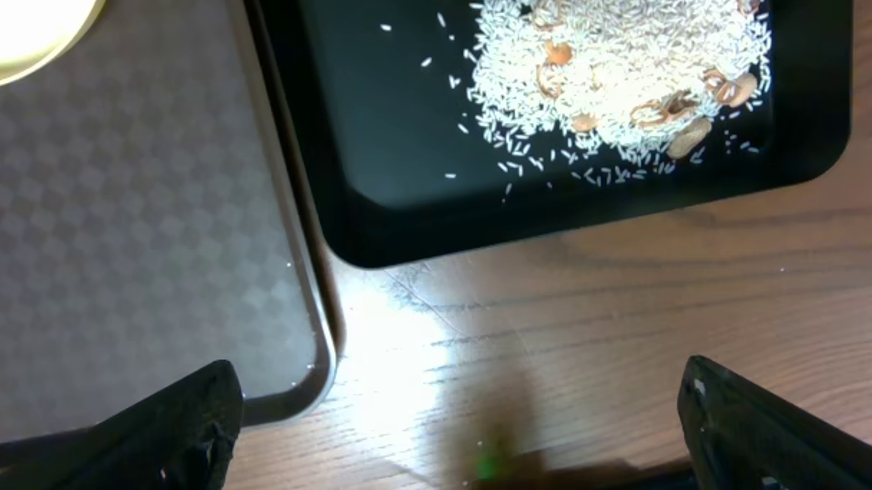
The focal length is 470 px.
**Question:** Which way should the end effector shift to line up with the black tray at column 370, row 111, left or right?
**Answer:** Left.

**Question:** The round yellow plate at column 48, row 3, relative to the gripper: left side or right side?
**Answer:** Left.

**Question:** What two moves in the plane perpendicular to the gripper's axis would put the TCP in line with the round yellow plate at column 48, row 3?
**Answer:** Left by 8.1 in, up by 3.1 in.

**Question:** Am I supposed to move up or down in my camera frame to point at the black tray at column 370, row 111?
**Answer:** Up.

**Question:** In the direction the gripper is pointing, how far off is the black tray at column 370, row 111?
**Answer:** 7.5 in.

